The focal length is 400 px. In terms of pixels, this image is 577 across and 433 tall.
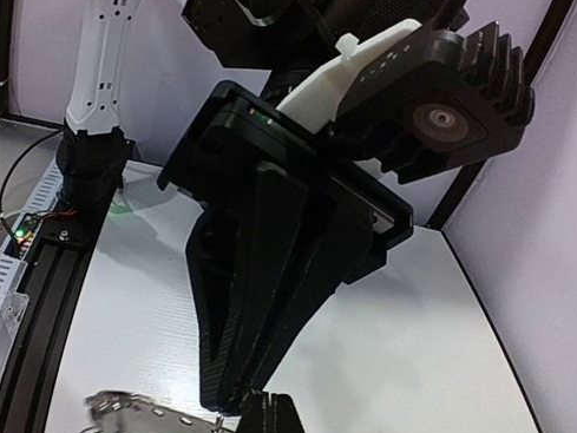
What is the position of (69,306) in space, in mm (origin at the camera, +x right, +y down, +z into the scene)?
(-265, 111, 433)

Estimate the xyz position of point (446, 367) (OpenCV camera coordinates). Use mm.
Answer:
(251, 238, 577)

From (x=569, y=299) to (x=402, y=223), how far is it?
611 mm

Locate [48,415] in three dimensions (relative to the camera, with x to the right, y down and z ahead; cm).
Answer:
(-23.9, 20.4, 32.5)

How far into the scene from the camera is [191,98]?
69.2cm

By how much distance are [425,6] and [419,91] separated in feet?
0.313

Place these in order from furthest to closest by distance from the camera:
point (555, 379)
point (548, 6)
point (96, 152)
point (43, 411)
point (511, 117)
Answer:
point (548, 6) > point (555, 379) > point (96, 152) > point (43, 411) > point (511, 117)

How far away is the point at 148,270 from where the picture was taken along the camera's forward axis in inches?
20.75

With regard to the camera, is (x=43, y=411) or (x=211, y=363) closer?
(x=211, y=363)

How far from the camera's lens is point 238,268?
0.126 metres

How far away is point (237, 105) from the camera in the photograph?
0.135m

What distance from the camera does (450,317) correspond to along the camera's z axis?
2.226 feet

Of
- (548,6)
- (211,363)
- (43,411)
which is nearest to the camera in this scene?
(211,363)

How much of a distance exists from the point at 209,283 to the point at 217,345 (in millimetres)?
27

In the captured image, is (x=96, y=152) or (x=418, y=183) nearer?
(x=96, y=152)

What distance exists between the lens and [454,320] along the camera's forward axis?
677 millimetres

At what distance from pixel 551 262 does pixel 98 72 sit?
77.5 centimetres

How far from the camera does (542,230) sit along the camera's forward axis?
665mm

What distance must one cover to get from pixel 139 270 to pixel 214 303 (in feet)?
1.357

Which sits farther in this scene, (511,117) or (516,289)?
(516,289)

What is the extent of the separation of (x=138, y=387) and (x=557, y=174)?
76.7 centimetres

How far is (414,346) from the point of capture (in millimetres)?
593

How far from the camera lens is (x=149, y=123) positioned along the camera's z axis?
713mm
